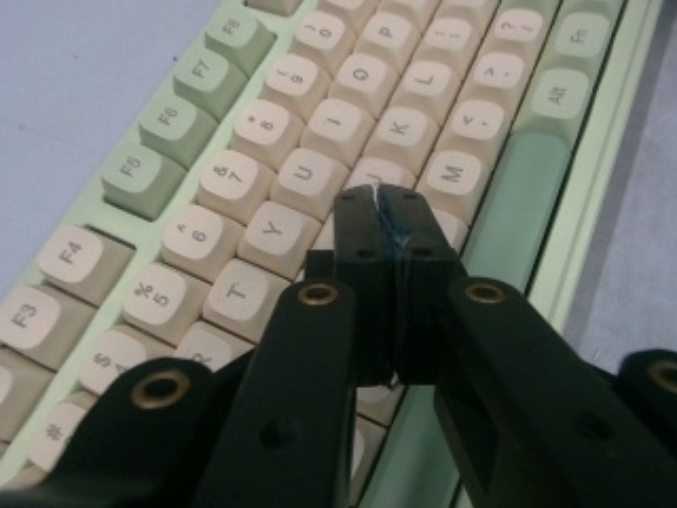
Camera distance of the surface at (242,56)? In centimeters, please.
approx. 14.7 cm

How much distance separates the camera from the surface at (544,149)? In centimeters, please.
approx. 12.2 cm

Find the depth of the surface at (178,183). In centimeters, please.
approx. 13.7 cm

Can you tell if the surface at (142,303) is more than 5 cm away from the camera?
yes

